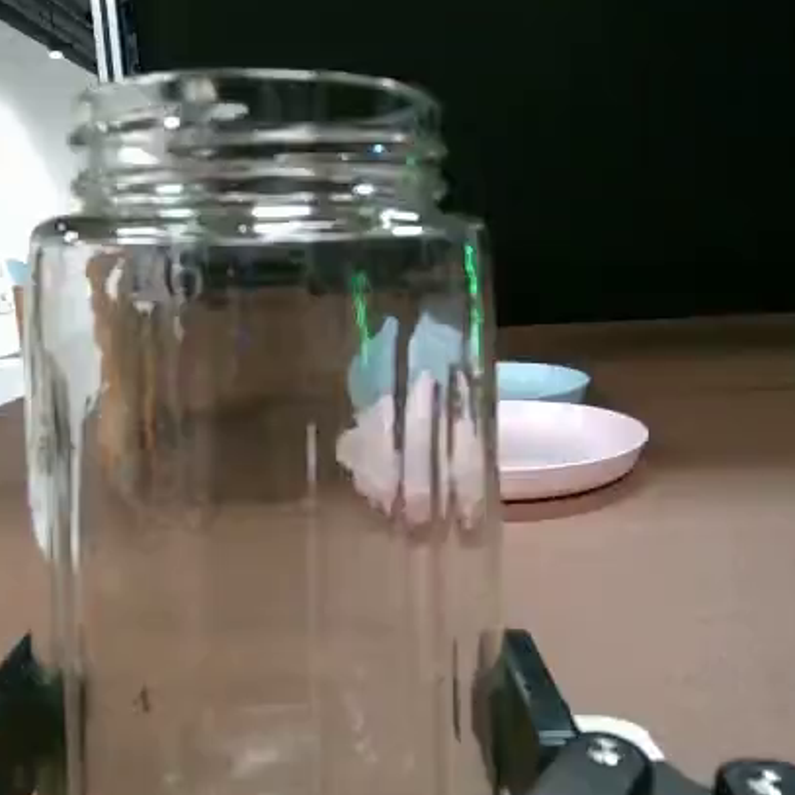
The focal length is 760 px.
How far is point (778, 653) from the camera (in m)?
0.253
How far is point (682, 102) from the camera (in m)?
1.116
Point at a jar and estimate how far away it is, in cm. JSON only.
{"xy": [262, 397], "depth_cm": 10.7}
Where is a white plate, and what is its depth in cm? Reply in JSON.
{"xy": [540, 444], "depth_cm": 50.9}
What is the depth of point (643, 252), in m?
1.171
